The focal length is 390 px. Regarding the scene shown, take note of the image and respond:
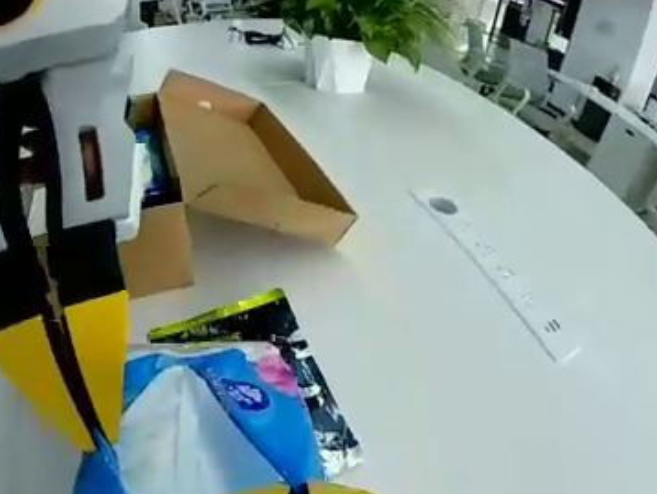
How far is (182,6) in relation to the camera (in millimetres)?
4666

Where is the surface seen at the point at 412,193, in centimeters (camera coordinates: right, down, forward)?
(11.2, -7.4, 51.4)

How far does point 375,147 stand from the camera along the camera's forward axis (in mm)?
605

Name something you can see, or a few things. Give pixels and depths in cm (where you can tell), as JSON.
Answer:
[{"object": "big white table", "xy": [573, 430], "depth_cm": 27.3}, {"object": "dark printed packet", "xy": [289, 348]}, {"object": "power strip", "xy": [501, 272], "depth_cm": 41.9}, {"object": "shoe box", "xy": [204, 173], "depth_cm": 33.9}, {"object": "potted plant", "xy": [344, 10], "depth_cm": 65.4}]

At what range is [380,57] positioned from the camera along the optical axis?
0.70 metres

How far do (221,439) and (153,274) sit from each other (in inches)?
8.70

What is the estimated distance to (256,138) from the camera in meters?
0.53

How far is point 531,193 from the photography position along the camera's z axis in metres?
0.60

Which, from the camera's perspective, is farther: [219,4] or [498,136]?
[219,4]

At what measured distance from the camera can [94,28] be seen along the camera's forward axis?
90 millimetres

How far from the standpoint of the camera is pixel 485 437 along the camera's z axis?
10.28 inches

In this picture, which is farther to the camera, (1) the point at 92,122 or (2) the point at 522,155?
(2) the point at 522,155

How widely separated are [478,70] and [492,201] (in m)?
3.49

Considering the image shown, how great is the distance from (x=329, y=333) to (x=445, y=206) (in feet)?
0.90

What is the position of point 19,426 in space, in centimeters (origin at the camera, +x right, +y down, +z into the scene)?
(-23.7, 12.7, 20.1)

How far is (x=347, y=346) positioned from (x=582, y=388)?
0.25 m

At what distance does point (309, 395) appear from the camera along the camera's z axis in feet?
0.88
